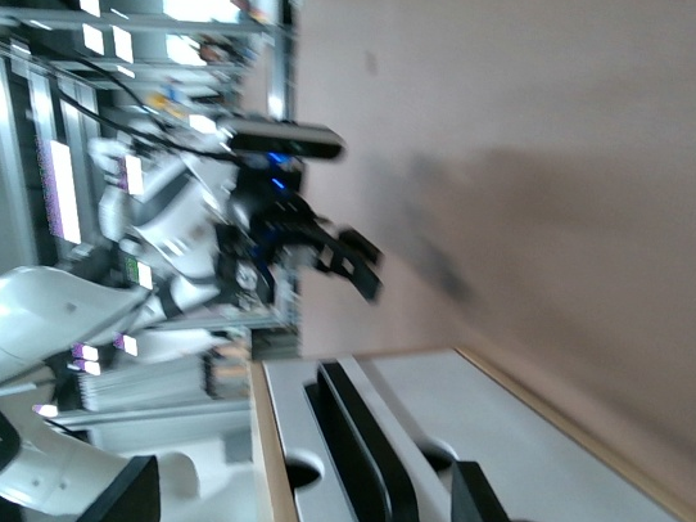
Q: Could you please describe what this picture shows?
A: A sideways view of a workspace shows a white robot arm with a black gripper over a plain tabletop, near a pale panel with wooden edges and round holes, with metal framing and bright lights in the background.
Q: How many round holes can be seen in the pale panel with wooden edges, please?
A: Two round holes can be seen in the panel.
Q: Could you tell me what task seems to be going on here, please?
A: Unclear; perhaps handling the wood-edged panel
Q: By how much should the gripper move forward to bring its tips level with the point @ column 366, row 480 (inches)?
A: approx. 3.2 inches
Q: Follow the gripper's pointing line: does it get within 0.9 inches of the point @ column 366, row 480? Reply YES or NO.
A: NO
